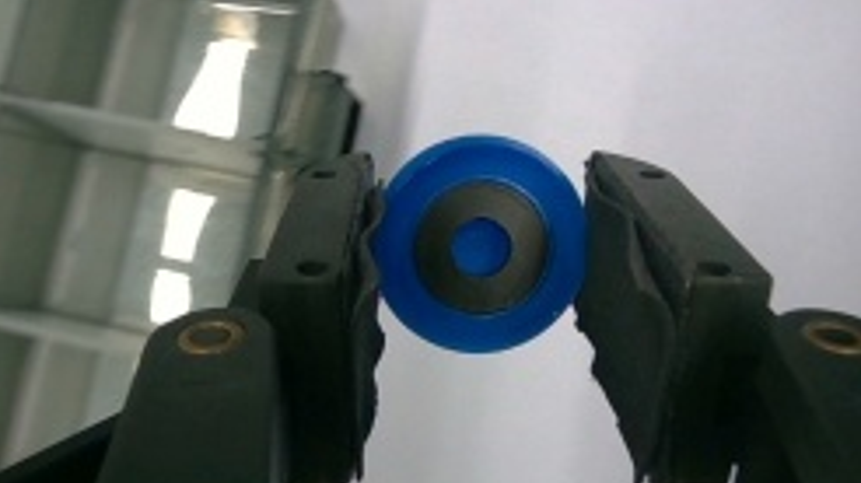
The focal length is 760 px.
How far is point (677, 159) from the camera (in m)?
0.194
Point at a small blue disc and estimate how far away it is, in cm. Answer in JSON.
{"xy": [477, 243], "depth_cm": 9.3}
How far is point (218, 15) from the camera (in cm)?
21.0
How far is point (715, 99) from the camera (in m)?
0.195
